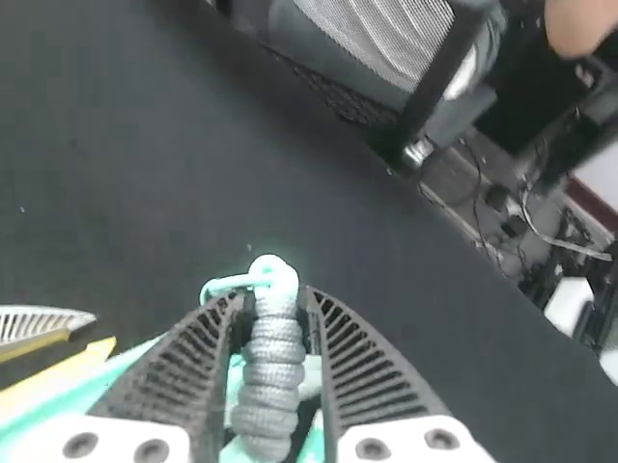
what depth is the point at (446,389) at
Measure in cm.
39.2 centimeters
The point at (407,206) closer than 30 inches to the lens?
yes
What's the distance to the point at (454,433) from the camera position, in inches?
3.0 inches
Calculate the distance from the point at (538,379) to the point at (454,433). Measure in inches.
16.1 inches
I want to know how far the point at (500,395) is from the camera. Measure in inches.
15.8 inches
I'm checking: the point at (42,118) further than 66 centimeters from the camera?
no
